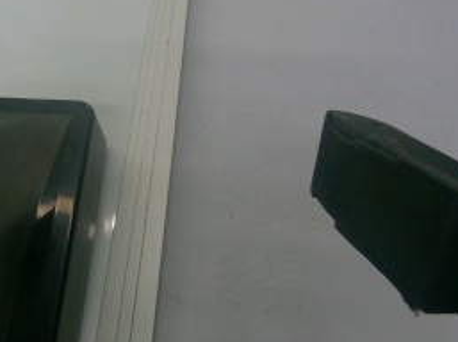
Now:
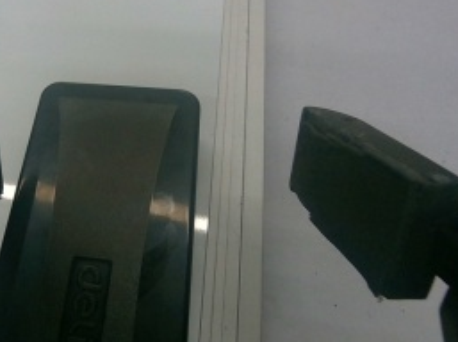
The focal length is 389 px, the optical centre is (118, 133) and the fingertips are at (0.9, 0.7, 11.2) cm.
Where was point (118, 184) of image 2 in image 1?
[9, 191]
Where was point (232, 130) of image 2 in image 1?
[144, 138]
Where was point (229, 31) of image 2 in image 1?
[150, 43]
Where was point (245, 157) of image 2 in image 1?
[153, 164]
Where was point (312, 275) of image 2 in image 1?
[216, 276]
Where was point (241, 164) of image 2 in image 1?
[149, 171]
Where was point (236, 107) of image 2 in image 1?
[149, 116]
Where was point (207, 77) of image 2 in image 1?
[126, 87]
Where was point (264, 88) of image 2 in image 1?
[178, 96]
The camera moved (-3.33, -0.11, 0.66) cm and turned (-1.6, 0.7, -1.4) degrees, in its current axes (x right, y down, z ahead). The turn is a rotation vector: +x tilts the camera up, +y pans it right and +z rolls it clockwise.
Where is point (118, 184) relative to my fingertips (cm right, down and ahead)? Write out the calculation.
In image 1: (9, 191)
Lens distortion: small
With the camera's turn undone = (9, 191) rotated by (1.6, -0.7, 1.4) degrees = (3, 177)
Parallax in x = 3 - 118 = -115 px
Pixels from centre = 3 - 118 = -115 px
Depth = (focal length · move right - pixels from centre · move ahead) / parallax = (389 · (-3.33) - (-115) · 0.66) / (-115) = (-1295.37 - (-75.9)) / (-115) = -1219.47 / (-115) = 10.6 cm
Right of the camera = (x - centre x) · depth / focal length = (118 - 118) · 10.6 / 389 = 0.0 cm
Down from the camera = (y - centre y) · depth / focal length = (184 - 133) · 10.6 / 389 = 1.4 cm
From the fingertips = (right, down, depth) - fingertips = (0.0, 1.4, 10.6) - (0.9, 0.7, 11.2) = (-0.9, 0.7, -0.6) cm
Is that point where the fingertips would close? yes
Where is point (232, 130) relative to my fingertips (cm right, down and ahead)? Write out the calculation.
In image 1: (144, 138)
Lens distortion: small
With the camera's turn undone = (144, 138) rotated by (1.6, -0.7, 1.4) degrees = (139, 128)
Parallax in x = 139 - 232 = -93 px
Pixels from centre = 139 - 118 = 21 px
Depth = (focal length · move right - pixels from centre · move ahead) / parallax = (389 · (-3.33) - 21 · 0.66) / (-93) = (-1295.37 - 13.86) / (-93) = -1309.23 / (-93) = 14.1 cm
Right of the camera = (x - centre x) · depth / focal length = (232 - 118) · 14.1 / 389 = 4.1 cm
Down from the camera = (y - centre y) · depth / focal length = (130 - 133) · 14.1 / 389 = -0.1 cm
From the fingertips = (right, down, depth) - fingertips = (4.1, -0.1, 14.1) - (0.9, 0.7, 11.2) = (3.2, -0.8, 2.9) cm
Is that point where the fingertips would close? no
